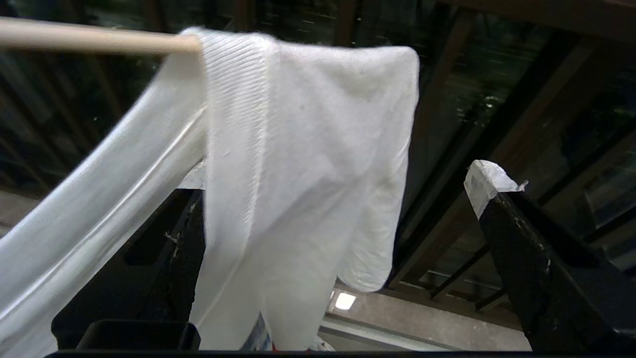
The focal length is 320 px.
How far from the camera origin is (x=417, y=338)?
2.826 ft

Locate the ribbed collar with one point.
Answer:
(238,100)
